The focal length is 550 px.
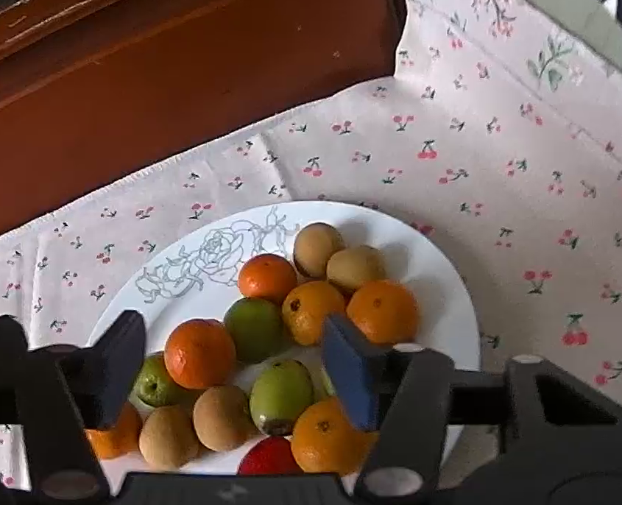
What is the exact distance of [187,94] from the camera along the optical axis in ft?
1.220

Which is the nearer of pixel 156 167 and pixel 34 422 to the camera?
pixel 34 422

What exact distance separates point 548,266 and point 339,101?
198 millimetres

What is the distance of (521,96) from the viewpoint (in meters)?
0.283

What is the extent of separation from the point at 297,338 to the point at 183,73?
0.210m

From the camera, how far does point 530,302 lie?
0.835ft

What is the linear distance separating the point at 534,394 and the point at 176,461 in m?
0.189

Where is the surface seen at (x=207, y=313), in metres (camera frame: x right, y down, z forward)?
(-0.057, 0.034, 0.299)

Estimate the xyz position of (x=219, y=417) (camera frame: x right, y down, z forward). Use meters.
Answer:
(-0.038, 0.072, 0.227)

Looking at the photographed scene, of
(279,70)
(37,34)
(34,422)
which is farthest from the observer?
(279,70)

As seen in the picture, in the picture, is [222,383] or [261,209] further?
[261,209]

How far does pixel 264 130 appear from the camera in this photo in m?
0.393

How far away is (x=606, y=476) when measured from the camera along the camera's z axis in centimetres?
5.8

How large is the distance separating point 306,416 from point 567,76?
0.195m

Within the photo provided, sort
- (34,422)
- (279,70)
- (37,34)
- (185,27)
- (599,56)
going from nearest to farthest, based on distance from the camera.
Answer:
(34,422), (599,56), (37,34), (185,27), (279,70)

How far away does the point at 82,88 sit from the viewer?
1.119ft

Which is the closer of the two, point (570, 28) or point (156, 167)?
point (570, 28)

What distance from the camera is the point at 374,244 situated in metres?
0.290

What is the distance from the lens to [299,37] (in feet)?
1.208

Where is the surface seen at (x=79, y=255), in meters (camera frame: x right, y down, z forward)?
(-0.162, 0.004, 0.361)

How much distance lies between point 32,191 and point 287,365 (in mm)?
269

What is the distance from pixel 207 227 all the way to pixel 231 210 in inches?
1.27

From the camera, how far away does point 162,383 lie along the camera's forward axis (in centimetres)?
23.8
